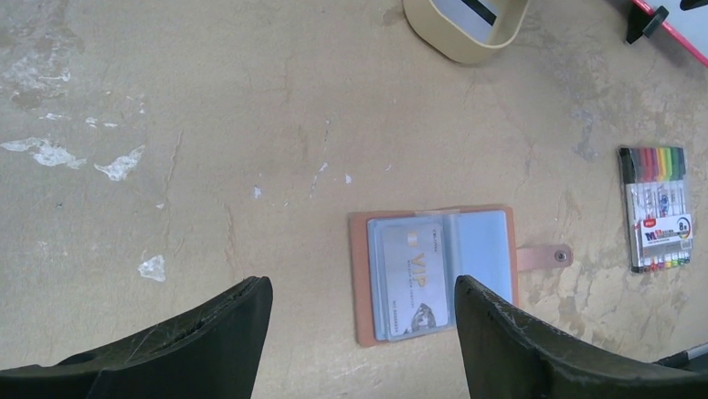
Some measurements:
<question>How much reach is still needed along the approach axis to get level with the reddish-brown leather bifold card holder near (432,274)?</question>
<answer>10.5 centimeters.</answer>
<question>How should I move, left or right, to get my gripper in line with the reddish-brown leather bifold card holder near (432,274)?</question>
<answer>Right.</answer>
